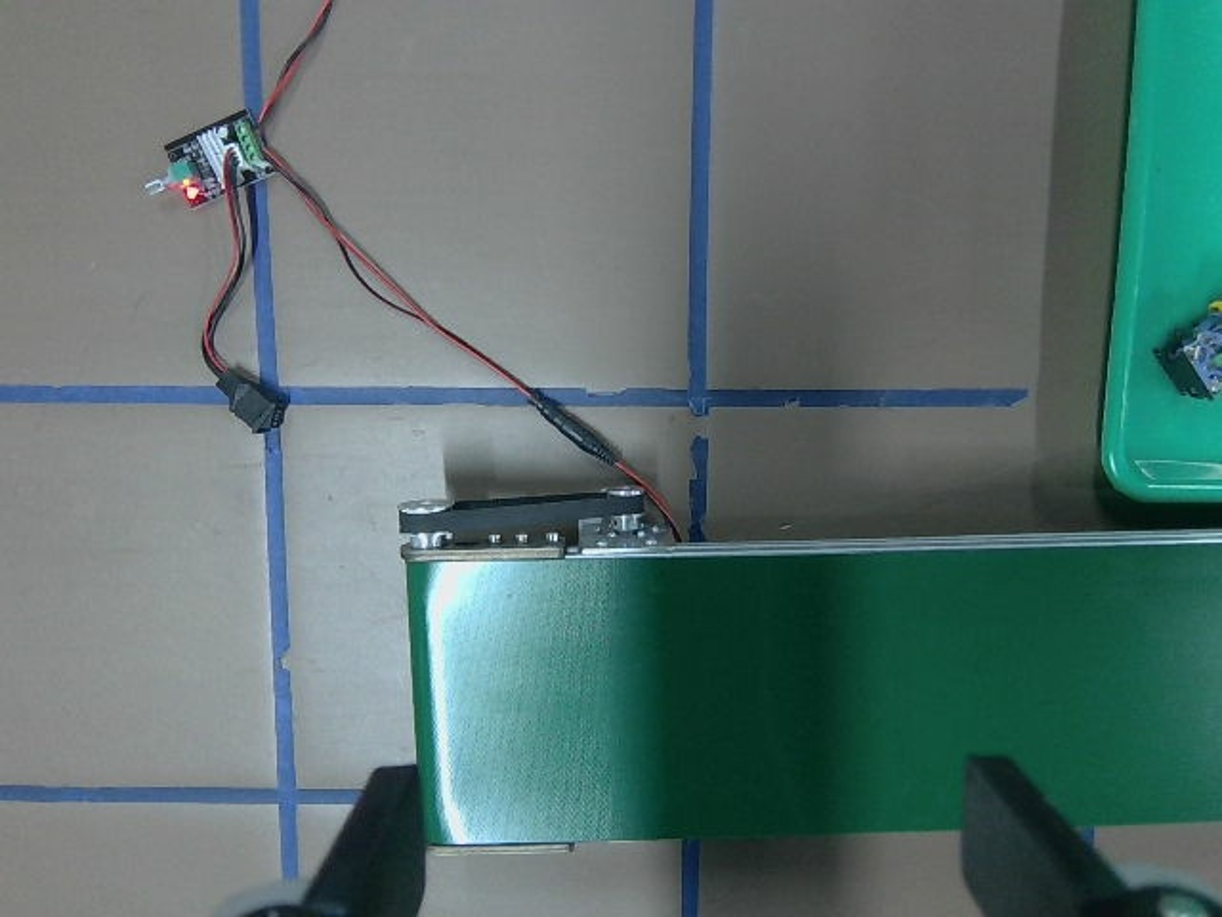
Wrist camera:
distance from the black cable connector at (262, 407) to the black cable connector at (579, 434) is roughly 6.8 in
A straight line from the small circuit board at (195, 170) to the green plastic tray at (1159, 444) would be 21.7 in long.
